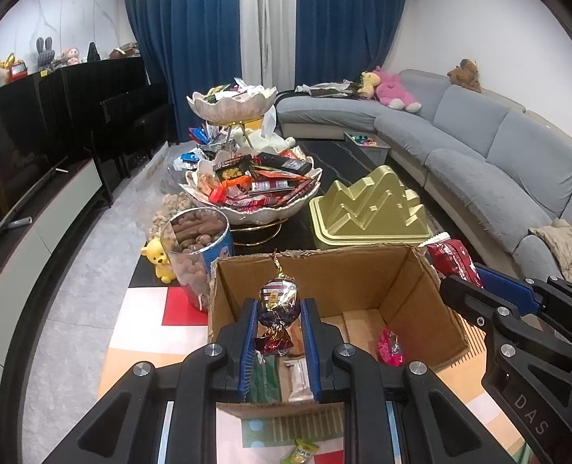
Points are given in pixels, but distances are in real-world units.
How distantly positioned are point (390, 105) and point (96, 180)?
2350 mm

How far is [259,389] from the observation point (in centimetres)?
23.9

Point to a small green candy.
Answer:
[299,452]

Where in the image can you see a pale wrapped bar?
(295, 375)

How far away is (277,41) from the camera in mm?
1824

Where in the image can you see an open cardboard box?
[363,268]

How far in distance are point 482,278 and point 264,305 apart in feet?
0.432

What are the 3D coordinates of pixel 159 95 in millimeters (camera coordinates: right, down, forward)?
(-1187, -1327, 1768)

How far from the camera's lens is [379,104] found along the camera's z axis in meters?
1.804

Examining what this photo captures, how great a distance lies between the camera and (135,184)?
0.352 m

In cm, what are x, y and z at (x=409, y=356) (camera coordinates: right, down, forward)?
(16.4, 16.2, 25.3)

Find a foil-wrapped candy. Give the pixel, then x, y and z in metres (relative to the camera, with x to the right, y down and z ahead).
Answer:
[276, 309], at (-0.004, 0.037, 0.110)

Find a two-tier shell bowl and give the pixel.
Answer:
(251, 199)

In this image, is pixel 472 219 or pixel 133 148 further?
pixel 133 148

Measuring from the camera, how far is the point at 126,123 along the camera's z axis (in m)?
1.300

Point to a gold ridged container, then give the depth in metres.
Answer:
[371, 214], 0.330 metres

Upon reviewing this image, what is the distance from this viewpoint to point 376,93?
1990 millimetres

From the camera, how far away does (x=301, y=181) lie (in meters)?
0.445

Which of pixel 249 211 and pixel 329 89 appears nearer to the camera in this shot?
pixel 249 211

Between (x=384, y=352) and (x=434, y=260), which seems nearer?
(x=434, y=260)

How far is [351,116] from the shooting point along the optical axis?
1.613m

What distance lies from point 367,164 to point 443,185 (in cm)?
55.3

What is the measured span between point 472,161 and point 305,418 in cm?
129.9
